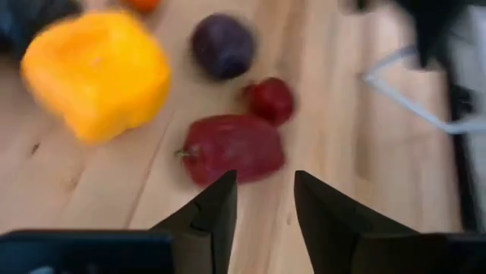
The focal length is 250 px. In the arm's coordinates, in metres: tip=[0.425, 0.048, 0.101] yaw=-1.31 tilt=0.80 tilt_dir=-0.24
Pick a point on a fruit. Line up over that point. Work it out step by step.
Fruit: at (222, 39)
Spot straight below the gripper: (196, 199)
Error right in the picture ≈ 0.001 m
Error up in the picture ≈ 0.127 m
Picture right, in the arm's axes = (cos(yaw), sin(yaw)) = (cos(-1.31), sin(-1.31)) = (0.258, -0.966)
Picture up, in the arm's axes = (-sin(yaw), cos(yaw)) = (0.966, 0.258)
Move = error right × picture right + error up × picture up = 0.001 × (0.258, -0.966) + 0.127 × (0.966, 0.258) = (0.123, 0.032) m
Target = tip + move = (0.425, 0.048) + (0.123, 0.032) = (0.548, 0.080) m
Distance to move = √(0.123² + 0.032²) = 0.127 m
Lined up to begin with (within 0.02 m)? 0.127 ≥ 0.02, so no
